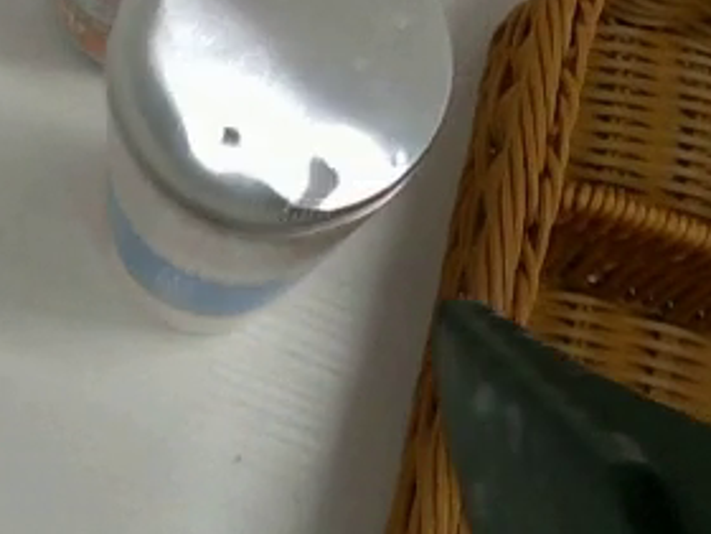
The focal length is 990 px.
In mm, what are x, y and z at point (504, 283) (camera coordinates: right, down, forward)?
(36, 4, 257)

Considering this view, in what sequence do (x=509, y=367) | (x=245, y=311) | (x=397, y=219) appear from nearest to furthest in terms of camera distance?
1. (x=509, y=367)
2. (x=245, y=311)
3. (x=397, y=219)

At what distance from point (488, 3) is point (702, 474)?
0.922ft

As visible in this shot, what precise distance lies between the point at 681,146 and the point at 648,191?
21 millimetres

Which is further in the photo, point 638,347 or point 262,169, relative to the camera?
point 638,347

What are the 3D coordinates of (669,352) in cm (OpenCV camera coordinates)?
(9.6, 2.6, 32.6)

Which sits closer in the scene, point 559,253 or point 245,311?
point 245,311

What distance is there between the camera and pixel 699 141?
0.342m

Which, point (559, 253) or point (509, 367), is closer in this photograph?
point (509, 367)

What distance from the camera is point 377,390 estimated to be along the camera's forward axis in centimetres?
30.9

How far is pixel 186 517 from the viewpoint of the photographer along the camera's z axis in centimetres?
28.8

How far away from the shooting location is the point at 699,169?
0.341m

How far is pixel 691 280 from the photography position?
29.7cm

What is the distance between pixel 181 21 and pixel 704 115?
9.11 inches

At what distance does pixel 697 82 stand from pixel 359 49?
21.0cm

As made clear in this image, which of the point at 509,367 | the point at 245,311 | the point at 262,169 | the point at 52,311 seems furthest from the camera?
the point at 52,311

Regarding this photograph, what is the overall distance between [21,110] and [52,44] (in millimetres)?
24

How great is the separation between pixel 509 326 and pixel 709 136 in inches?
9.49

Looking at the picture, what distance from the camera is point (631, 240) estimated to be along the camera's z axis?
0.923 feet

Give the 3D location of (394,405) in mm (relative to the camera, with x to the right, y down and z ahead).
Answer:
(11, 42, 310)

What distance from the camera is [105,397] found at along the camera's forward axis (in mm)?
289

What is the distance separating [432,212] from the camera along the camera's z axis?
0.325 meters

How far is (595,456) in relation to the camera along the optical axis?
92 mm
